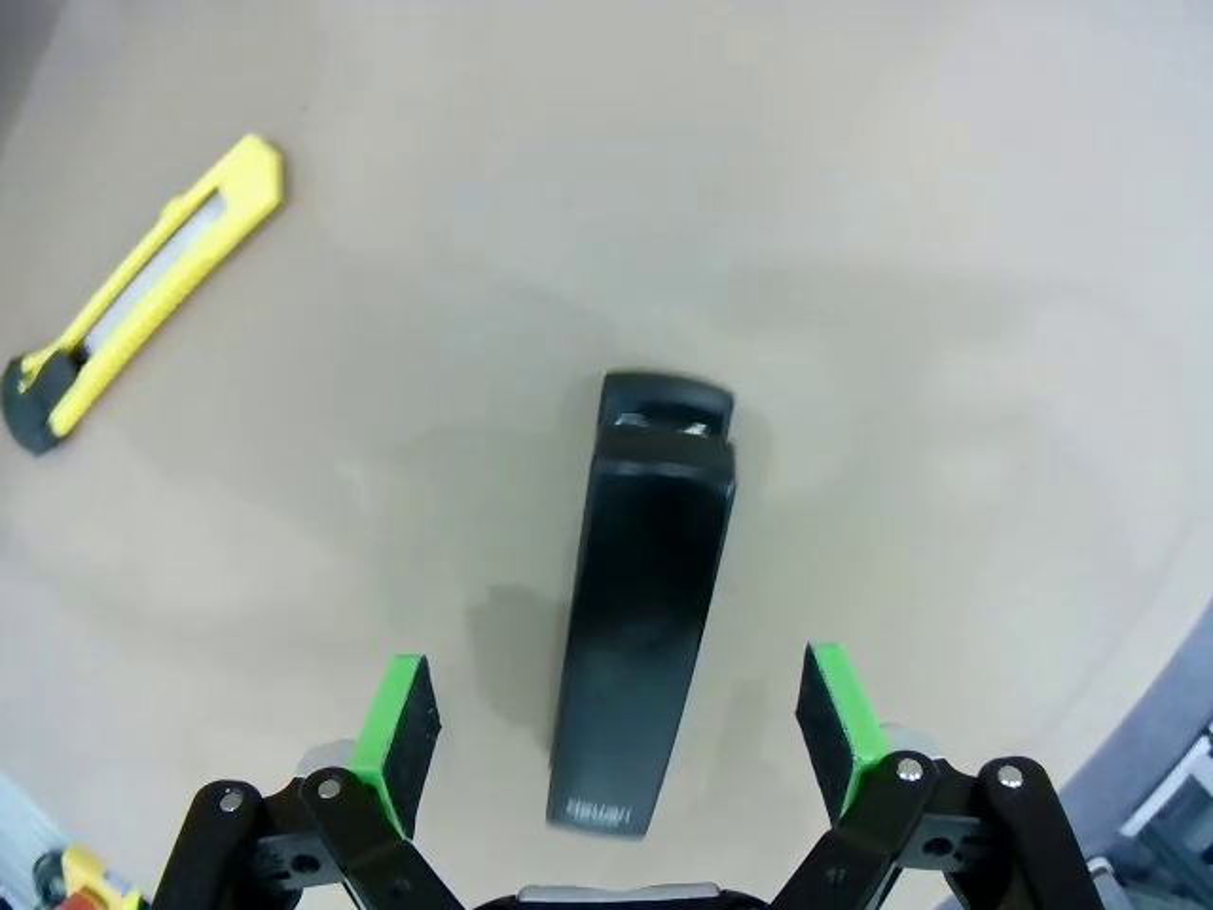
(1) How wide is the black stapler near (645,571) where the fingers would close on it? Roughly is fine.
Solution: Around 3 centimeters across.
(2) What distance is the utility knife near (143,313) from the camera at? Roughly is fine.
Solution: The depth is 17 centimeters.
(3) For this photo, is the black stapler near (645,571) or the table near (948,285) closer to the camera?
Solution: The closer one is the black stapler.
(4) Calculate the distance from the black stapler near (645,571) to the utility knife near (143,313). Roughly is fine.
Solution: About 17 centimeters, straight-line.
